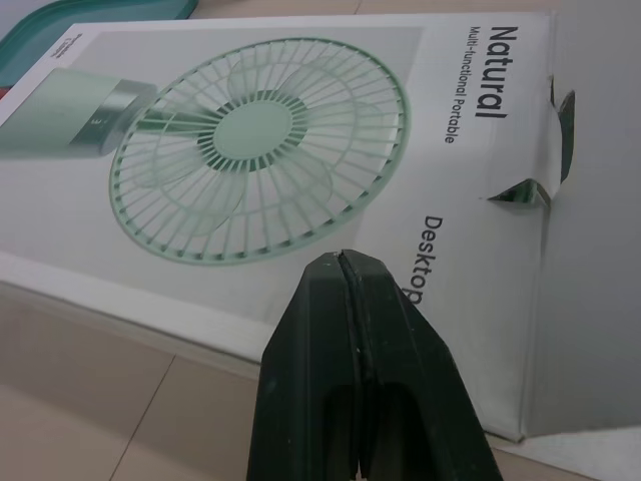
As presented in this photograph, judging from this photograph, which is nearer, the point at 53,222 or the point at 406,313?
the point at 406,313

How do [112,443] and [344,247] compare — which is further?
[112,443]

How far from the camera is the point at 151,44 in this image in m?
0.190

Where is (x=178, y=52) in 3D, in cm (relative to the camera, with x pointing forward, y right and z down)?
(18.0, -6.5, -8.6)

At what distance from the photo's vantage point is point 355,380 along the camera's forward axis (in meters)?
0.060

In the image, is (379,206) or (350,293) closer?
(350,293)

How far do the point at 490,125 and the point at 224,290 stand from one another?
9.7cm

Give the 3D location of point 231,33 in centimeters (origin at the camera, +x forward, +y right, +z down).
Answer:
(17.8, -4.0, -9.4)

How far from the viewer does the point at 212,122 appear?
153 millimetres

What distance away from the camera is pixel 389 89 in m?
0.142

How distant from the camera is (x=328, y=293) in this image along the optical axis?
7.7 cm

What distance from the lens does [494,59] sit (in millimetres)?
139

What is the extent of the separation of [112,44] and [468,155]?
0.605ft

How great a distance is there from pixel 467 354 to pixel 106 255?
115mm

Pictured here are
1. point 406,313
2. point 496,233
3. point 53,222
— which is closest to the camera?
point 406,313

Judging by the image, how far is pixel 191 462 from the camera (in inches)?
6.89

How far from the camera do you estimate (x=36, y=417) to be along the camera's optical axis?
0.693 feet

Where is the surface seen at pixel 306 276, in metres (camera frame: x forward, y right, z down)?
(0.085, -0.003, 0.008)

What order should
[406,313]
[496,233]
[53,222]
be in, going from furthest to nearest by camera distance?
[53,222]
[496,233]
[406,313]

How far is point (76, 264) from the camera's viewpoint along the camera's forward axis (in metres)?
0.133

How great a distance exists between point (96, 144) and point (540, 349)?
171 millimetres

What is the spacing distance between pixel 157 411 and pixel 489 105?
0.197m

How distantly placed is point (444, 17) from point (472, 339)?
129 mm
